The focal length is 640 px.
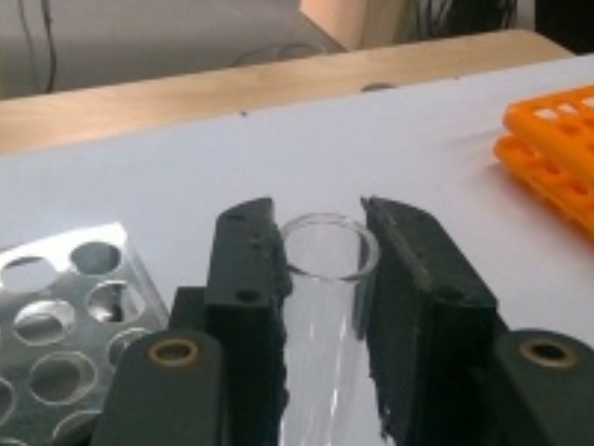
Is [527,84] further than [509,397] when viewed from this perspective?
Yes

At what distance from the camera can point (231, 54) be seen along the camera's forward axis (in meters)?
2.095

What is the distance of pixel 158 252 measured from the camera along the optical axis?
335 mm

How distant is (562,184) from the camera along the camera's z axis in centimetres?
40.4

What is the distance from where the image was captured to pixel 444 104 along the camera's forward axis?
509 millimetres

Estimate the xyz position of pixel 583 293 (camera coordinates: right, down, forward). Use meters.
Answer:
(0.155, 0.039, 0.359)

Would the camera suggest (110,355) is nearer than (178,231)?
Yes

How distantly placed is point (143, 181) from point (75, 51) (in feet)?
5.768

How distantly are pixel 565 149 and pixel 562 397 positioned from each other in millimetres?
349

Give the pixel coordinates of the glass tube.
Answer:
(323, 347)

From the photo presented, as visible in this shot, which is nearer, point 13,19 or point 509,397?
point 509,397

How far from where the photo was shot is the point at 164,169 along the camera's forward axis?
0.393 metres

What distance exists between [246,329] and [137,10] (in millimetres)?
2362

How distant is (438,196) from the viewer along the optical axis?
411mm

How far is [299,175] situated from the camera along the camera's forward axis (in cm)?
40.9

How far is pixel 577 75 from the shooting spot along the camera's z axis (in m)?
0.589

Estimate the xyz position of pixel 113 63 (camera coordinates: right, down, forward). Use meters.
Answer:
(-0.560, -0.485, 1.935)

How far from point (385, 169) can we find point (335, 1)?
5.899ft
